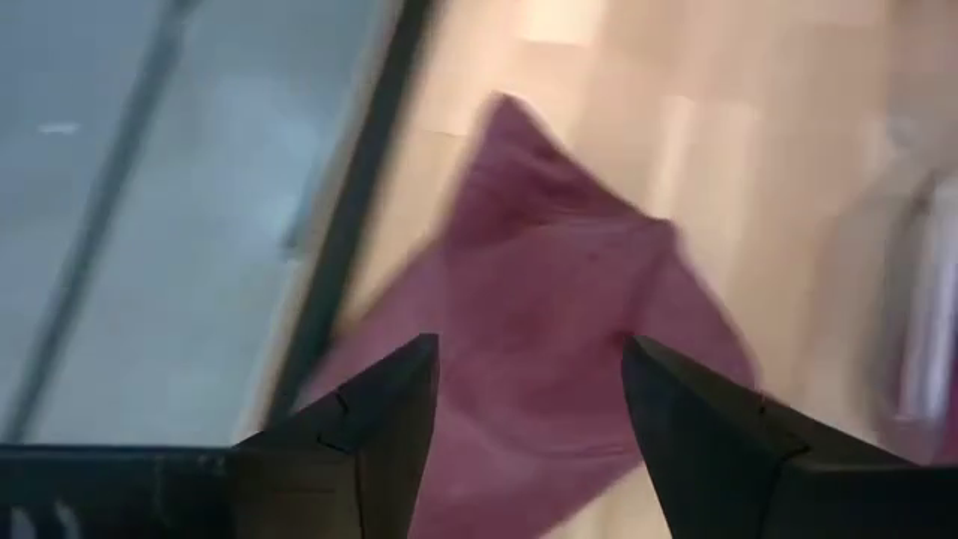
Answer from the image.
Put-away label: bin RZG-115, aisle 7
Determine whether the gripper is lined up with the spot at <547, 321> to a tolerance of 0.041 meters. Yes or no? No.
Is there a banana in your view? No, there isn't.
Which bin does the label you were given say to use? RZG-115
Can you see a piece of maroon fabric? Yes, you can.
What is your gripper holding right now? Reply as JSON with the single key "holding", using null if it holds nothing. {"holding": null}
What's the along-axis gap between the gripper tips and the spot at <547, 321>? 0.127 meters from the fingertips.
